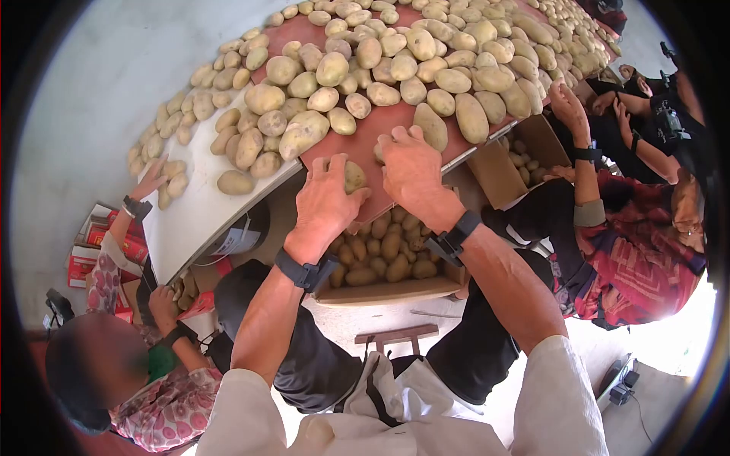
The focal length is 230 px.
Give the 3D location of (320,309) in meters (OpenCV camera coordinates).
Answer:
(-0.168, 0.295, 0.826)

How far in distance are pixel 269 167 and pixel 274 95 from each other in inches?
5.83

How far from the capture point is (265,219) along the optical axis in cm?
82.9

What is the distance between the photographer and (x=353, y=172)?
380 mm

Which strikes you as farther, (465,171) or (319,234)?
(465,171)

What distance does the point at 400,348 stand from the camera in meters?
0.789

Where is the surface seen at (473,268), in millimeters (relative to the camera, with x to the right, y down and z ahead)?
(137, 47, 274)

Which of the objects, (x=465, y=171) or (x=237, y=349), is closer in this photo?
(x=237, y=349)

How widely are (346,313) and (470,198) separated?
629 millimetres

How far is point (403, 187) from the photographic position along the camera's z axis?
0.301 metres

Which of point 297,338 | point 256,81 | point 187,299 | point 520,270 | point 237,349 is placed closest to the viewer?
point 520,270

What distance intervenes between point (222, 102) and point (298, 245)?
0.499 meters

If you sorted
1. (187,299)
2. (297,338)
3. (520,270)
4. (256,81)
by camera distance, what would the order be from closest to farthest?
(520,270) < (297,338) < (256,81) < (187,299)

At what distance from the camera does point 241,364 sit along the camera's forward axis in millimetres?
266

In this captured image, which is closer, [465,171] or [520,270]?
[520,270]

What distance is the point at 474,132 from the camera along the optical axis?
14.91 inches

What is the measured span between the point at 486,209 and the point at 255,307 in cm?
79.3

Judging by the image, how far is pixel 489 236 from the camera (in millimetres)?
263

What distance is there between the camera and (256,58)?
459 mm

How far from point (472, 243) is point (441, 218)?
0.162 feet

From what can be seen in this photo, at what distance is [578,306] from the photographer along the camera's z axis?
1.420 ft

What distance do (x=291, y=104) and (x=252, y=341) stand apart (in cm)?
43.2

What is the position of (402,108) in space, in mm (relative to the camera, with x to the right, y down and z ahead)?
(78, -260, 442)
